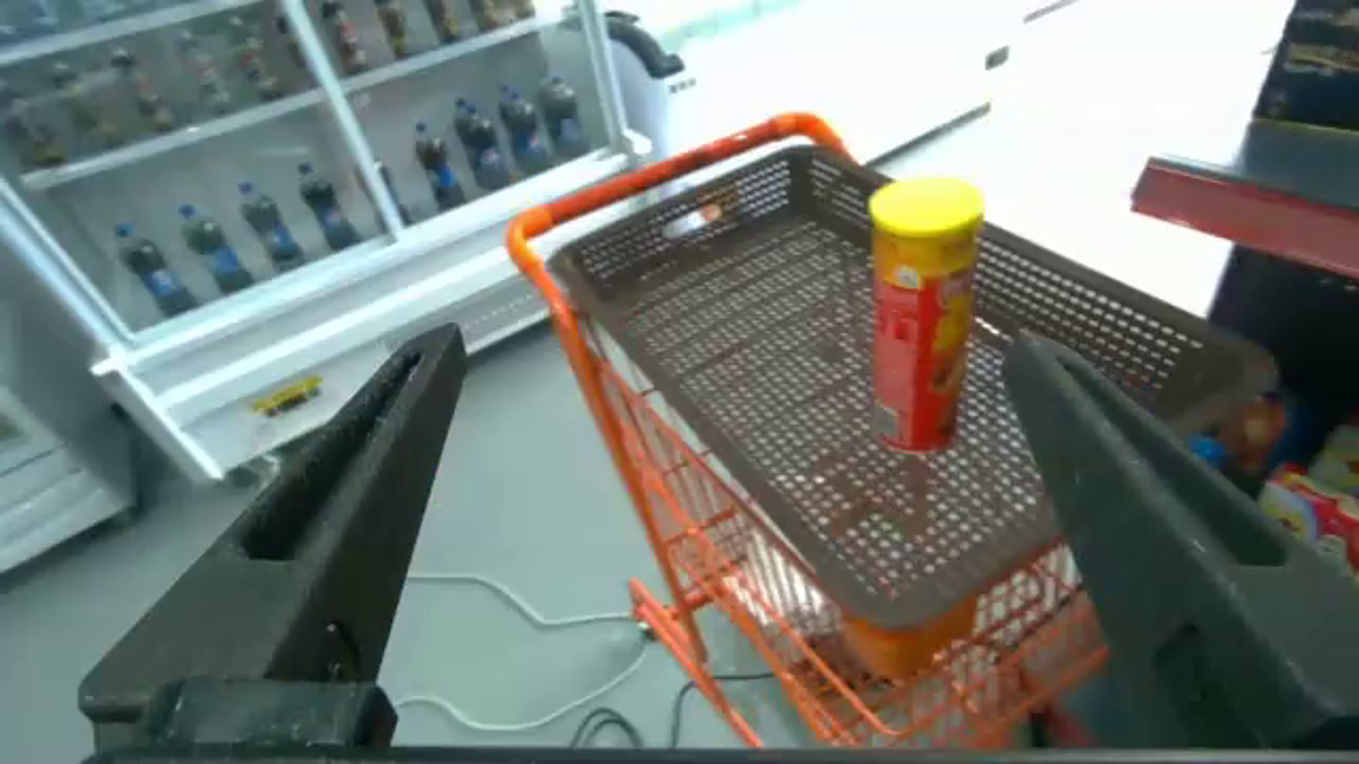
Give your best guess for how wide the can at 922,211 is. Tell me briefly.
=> Something like 6.5 centimeters.
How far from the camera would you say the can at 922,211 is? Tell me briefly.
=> Estimated at 44.3 centimeters.
